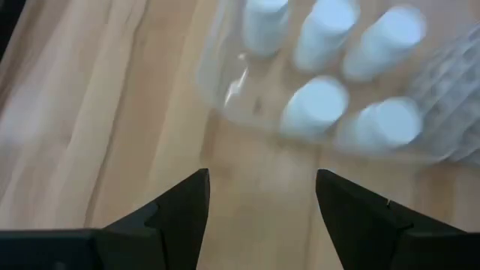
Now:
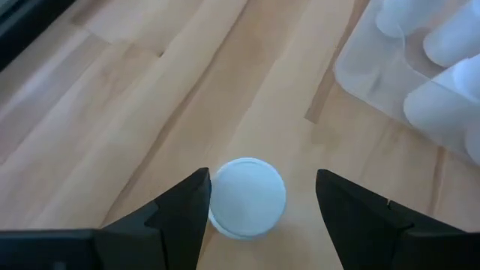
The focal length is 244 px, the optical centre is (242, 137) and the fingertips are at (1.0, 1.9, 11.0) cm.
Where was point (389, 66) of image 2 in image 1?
[266, 85]
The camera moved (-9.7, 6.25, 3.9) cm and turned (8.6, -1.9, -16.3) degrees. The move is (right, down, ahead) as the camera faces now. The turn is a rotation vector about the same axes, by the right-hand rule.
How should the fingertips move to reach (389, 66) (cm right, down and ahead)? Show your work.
Same point in image 1: (266, 85)
Lens distortion: small
Corrected for the turn = (266, 85) rotated by (-8.6, 1.9, 16.3) degrees = (282, 132)
Shift in x = 282 - 389 = -107 px
Pixels from centre = 282 - 242 = 40 px
Depth = (focal length * move right - pixels from centre * move ahead) / shift = (244 * (-9.7) - 40 * 3.9) / (-107) = (-2366.8 - 156) / (-107) = -2522.8 / (-107) = 23.6 cm
Right of the camera ~ 14.5 cm
Down from the camera ~ -6.9 cm
From the fingertips = (right, down, depth) - fingertips = (14.5, -6.9, 23.6) - (1.0, 1.9, 11.0) = (13.5, -8.8, 12.6) cm
Is that point where the fingertips would close? no
